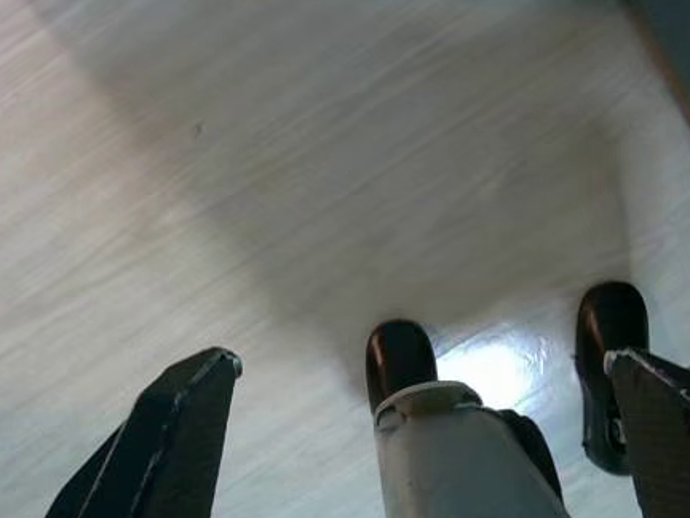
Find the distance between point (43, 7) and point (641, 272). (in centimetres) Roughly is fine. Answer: 62
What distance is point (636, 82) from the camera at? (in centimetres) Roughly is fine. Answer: 61
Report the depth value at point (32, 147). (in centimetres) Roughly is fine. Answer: 63
